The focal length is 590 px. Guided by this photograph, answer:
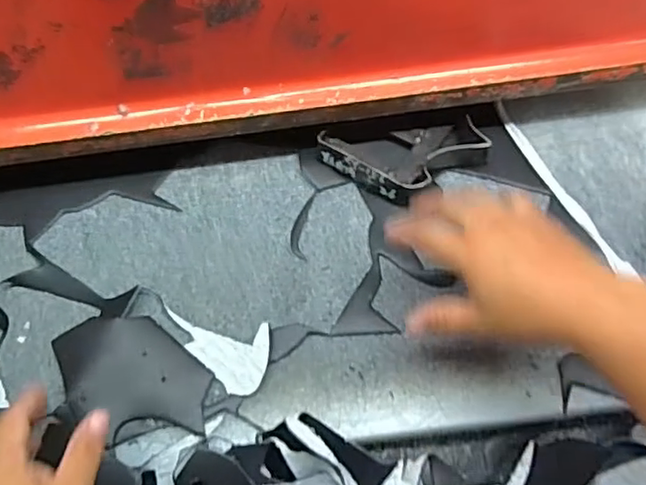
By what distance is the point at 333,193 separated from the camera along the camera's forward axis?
1.802ft

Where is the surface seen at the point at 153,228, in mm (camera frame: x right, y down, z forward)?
(-154, -12, 534)

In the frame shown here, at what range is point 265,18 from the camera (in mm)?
447

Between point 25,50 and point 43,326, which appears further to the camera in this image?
point 43,326

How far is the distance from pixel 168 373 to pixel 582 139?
440 millimetres

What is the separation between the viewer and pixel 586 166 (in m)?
0.568

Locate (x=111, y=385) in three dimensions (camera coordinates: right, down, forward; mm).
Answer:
(-166, 112, 461)

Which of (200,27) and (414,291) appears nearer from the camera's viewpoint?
(200,27)

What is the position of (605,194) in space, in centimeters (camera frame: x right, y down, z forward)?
(25.7, -4.4, 55.4)

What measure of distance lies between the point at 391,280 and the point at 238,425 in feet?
0.573

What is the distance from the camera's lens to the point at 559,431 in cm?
49.4

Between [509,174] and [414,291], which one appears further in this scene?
[509,174]

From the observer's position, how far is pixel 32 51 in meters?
0.437

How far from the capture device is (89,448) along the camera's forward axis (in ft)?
1.252

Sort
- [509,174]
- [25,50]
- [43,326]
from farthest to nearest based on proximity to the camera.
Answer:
[509,174], [43,326], [25,50]

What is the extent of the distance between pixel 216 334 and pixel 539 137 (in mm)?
358

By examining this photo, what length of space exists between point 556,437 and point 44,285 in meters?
0.448

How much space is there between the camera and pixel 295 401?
46.2 centimetres

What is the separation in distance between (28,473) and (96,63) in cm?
30.0

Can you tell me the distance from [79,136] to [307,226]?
8.41 inches

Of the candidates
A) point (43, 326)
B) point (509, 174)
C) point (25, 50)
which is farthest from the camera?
point (509, 174)

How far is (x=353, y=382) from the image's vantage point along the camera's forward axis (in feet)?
1.547

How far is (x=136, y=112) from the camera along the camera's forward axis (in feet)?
1.665
